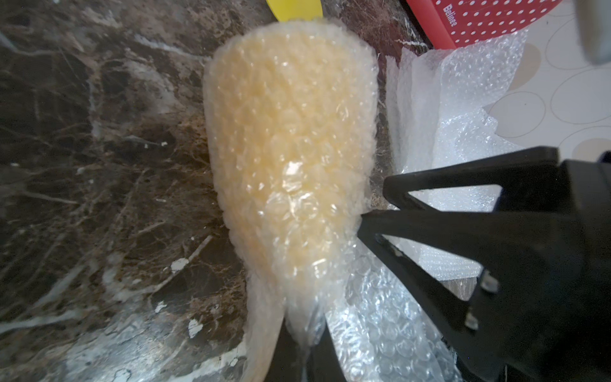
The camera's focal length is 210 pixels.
In the wrist view, how should the gripper be shifted to sit in line with the bubble wrap sheet at (x=465, y=68), in cm? Number only. Positive means left and up.
Answer: [-18.2, +9.5]
Looking at this photo, what's the depth of the bubble wrap sheet at (x=465, y=68), in cm? Number only.
Answer: 23.7
